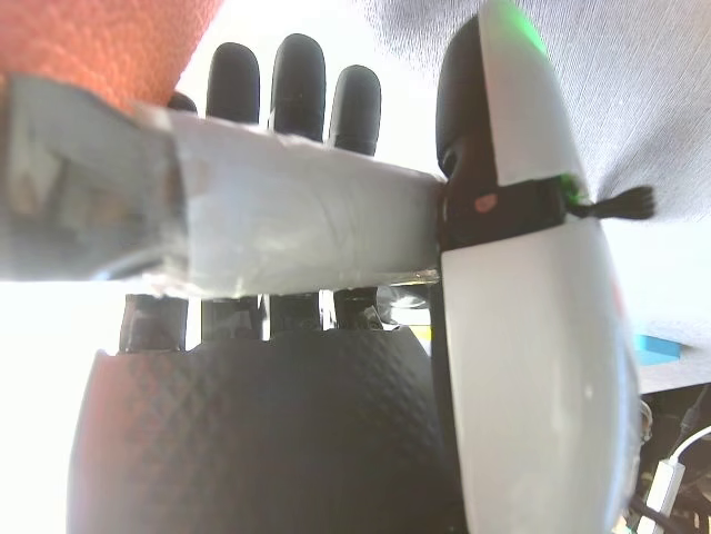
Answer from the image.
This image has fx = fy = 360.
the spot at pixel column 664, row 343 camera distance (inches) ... 11.9
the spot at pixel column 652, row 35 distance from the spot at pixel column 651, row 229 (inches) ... 4.5
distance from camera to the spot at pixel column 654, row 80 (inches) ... 4.4
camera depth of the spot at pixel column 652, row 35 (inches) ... 3.9
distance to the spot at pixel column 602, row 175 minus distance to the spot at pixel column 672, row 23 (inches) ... 2.5
